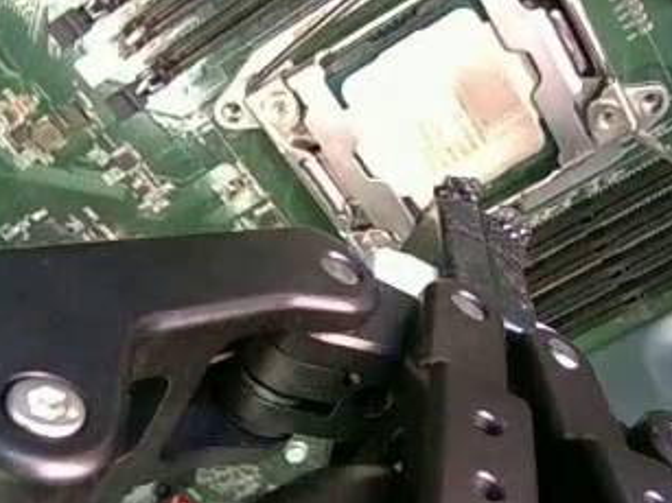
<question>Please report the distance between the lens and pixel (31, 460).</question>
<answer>Approx. 2.6 inches.</answer>
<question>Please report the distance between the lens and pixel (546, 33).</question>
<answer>Approx. 8.3 inches.</answer>
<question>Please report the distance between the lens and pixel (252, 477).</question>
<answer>Approx. 11.3 inches.</answer>
